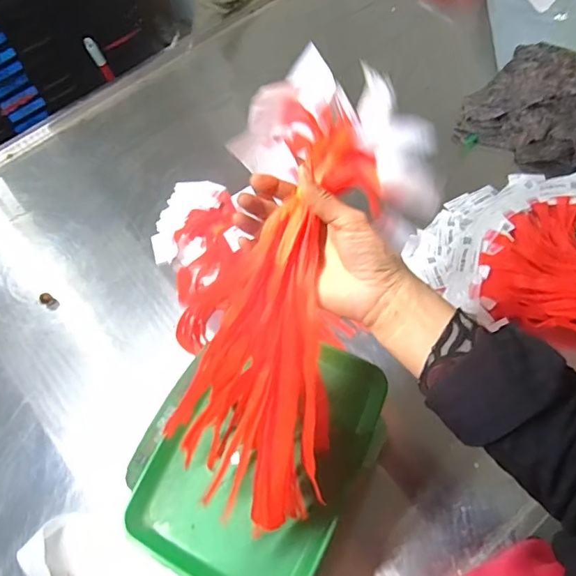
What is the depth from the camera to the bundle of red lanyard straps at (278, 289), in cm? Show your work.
Edges: (374, 70), (204, 505)
Physical size parallel to the image plane ≈ 42.2 cm
Size in the image = sqrt((374 - 204)^2 + (505 - 70)^2) = 467 px
Focal length ≈ 500 px
Depth = focal length * physical size / size in the image = 500 * 42.2 / 467 = 45.2 cm
